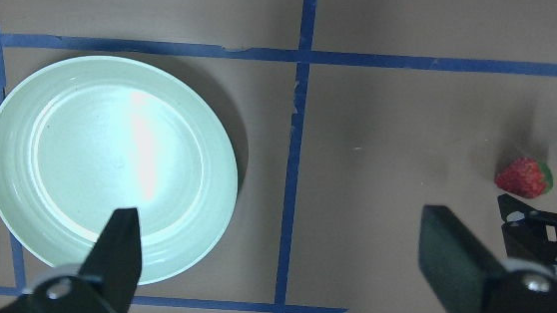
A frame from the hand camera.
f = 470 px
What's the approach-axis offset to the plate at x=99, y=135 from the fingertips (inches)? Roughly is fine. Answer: Roughly 8 inches ahead of the tips.
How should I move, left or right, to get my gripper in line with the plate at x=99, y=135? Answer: That's left.
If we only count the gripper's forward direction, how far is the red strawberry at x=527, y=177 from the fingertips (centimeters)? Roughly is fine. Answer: Something like 20 centimeters.
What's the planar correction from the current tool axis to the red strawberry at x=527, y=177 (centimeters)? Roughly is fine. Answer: Aligning the claw with the red strawberry at x=527, y=177 in the gripper's own frame takes 20 centimeters to the right and 6 centimeters down.
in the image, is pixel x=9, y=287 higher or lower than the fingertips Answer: In the image, pixel x=9, y=287 appears lower than the fingertips.
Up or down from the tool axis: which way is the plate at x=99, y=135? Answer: In the end effector's frame, pointing straight at the plate at x=99, y=135 requires the gripper to move down.
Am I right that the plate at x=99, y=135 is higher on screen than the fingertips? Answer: Yes.
